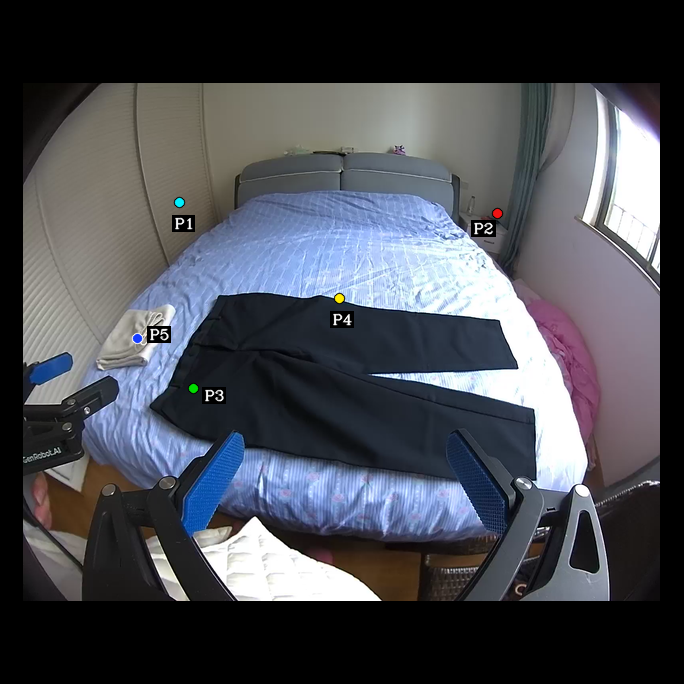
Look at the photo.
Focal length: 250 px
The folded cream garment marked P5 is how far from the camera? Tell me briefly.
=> Around 54.1 cm.
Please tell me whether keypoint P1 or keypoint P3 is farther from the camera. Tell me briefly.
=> Keypoint P1, by depth.
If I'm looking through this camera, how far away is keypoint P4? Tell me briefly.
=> Around 69.3 cm.
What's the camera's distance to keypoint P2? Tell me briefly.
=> 170.2 cm or so.
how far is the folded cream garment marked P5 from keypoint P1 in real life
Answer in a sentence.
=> My estimate is 182.6 cm.
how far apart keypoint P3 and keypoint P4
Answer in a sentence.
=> My estimate is 46.1 cm.
